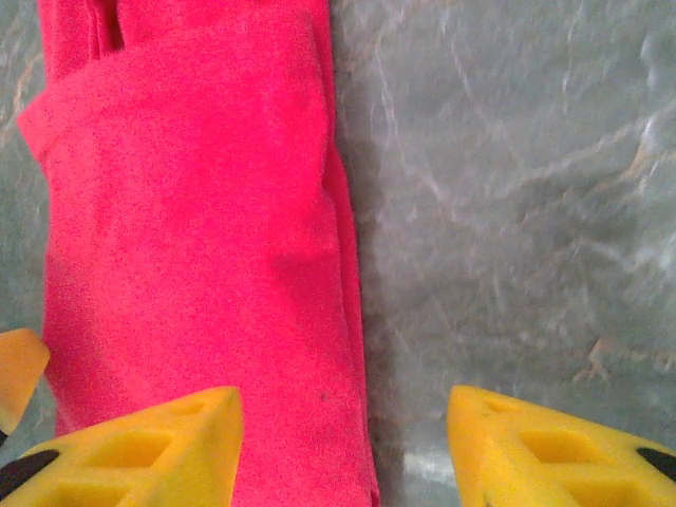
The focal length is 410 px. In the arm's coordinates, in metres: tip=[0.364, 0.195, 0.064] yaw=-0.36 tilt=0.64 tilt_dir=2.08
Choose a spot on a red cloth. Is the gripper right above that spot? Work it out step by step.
Red cloth: at (180, 127)
Where the gripper would land: (413, 352)
Gap right in the picture ~ -0.076 m
Gap up in the picture ~ 0.075 m
Picture right, in the arm's axes = (cos(yaw), sin(yaw)) = (cos(-0.36), sin(-0.36)) = (0.936, -0.352)
Picture up, in the arm's axes = (-sin(yaw), cos(yaw)) = (0.352, 0.936)
Move = gap right * picture right + gap up * picture up = -0.076 * (0.936, -0.352) + 0.075 * (0.352, 0.936) = (-0.045, 0.097) m
Target = tip + move = (0.364, 0.195) + (-0.045, 0.097) = (0.319, 0.292) m
Length of the move = sqrt((-0.045)**2 + 0.097**2) = 0.107 m
Lined up (within 0.02 m)? 0.107 >= 0.02, so no
